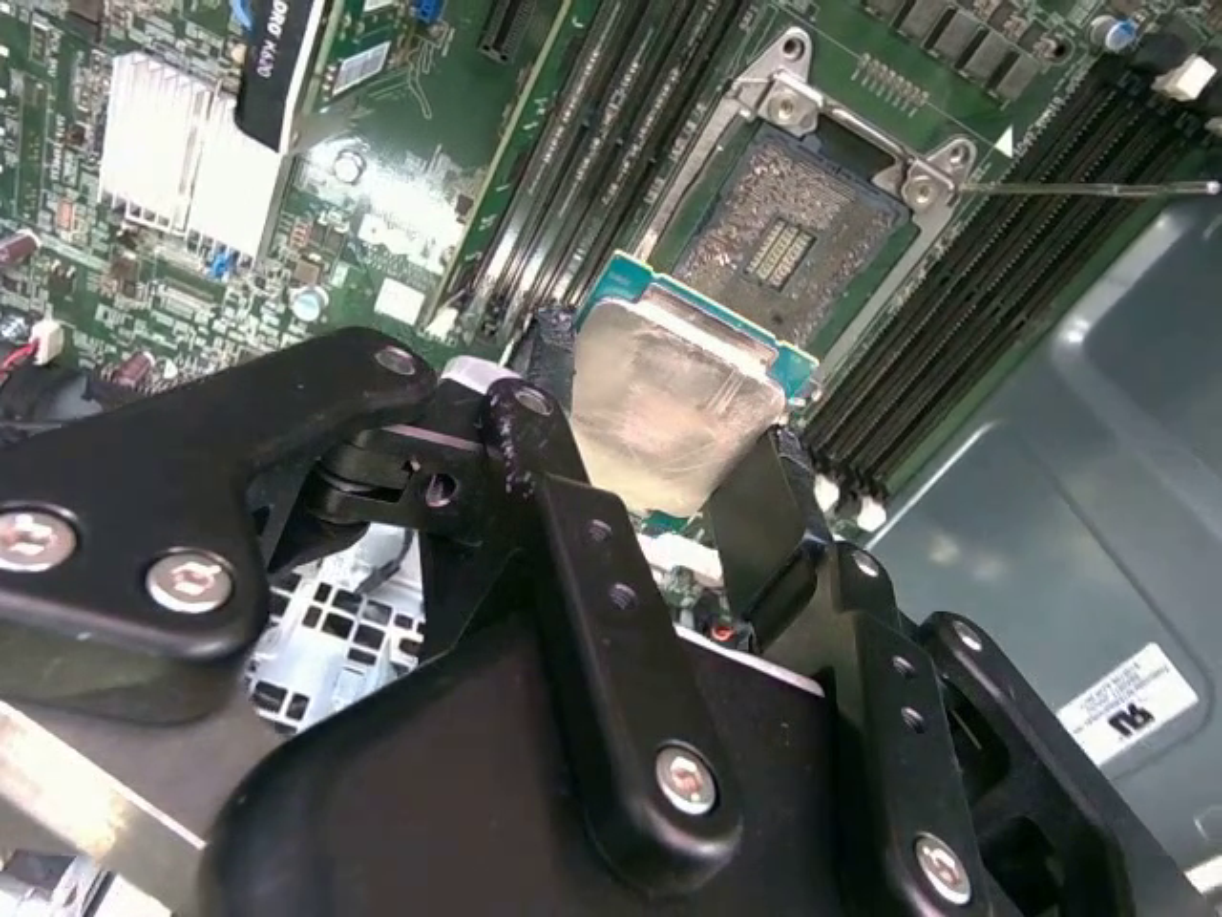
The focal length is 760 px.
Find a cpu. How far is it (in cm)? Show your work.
Location: (669, 400)
Endpoints: (574, 350), (747, 446)
Span in pixels = sqrt((747 - 574)^2 + (446 - 350)^2) = 198 px
Actual span ≈ 4.0 cm
Distance = focal length * actual span / span in pixels = 760 * 4.0 / 198 = 15.4 cm
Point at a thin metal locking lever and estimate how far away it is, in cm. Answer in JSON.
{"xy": [1087, 190], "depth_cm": 21.2}
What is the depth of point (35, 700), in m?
0.06
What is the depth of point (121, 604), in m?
0.06
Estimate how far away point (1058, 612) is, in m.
0.20
